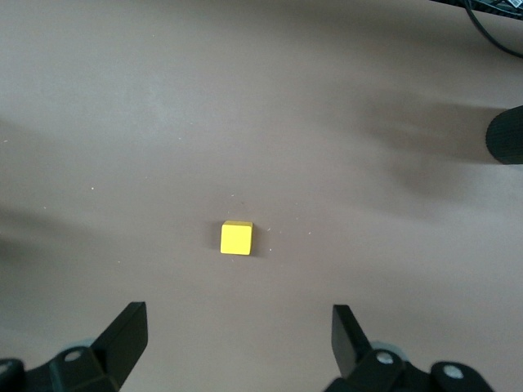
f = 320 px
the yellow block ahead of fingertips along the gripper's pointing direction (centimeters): 36.4
